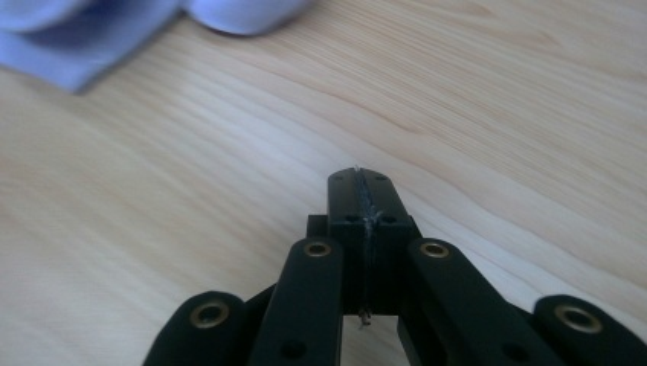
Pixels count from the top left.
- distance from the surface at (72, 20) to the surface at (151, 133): 8.0 cm
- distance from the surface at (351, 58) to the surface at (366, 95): 2.3 cm
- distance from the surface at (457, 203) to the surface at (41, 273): 15.6 cm
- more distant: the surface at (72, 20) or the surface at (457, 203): the surface at (72, 20)
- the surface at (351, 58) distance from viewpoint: 16.4 cm
